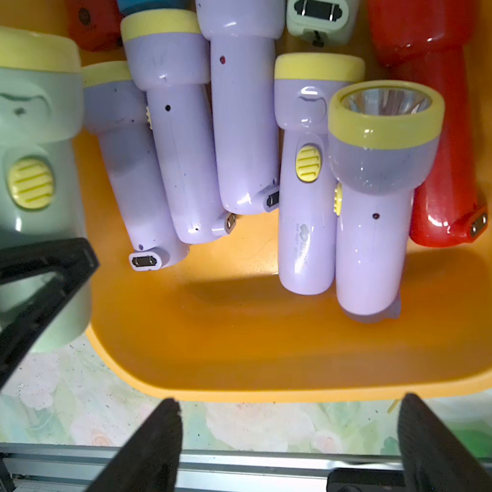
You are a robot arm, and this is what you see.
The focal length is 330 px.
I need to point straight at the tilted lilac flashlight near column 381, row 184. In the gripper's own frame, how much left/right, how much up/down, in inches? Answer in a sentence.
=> To line the gripper up with the tilted lilac flashlight near column 381, row 184 in its own frame, it should move 1.6 in to the right and 1.6 in up.
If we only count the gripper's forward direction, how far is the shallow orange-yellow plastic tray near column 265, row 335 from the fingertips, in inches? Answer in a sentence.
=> The forward offset of the shallow orange-yellow plastic tray near column 265, row 335 from the gripper's fingertips along the gripper's axis is 3.8 in.
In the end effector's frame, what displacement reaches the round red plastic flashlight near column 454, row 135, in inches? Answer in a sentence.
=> The hand-frame displacement from the fingertips to the round red plastic flashlight near column 454, row 135 is 3.1 in to the right, 2.1 in up and 3.6 in forward.
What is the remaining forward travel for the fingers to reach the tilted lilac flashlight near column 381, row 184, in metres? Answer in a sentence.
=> For the fingertips to be even with the tilted lilac flashlight near column 381, row 184, the arm must advance 0.064 m.
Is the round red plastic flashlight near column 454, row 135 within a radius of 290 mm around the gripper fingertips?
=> yes
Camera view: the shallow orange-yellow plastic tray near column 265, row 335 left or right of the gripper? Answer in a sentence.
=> Compared with the jaws, the shallow orange-yellow plastic tray near column 265, row 335 is off to the left.
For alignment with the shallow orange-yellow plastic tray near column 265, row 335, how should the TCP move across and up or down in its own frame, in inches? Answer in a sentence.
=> The alignment correction needed for the shallow orange-yellow plastic tray near column 265, row 335 in the gripper frame is 0.5 in to the left and 2.6 in down.
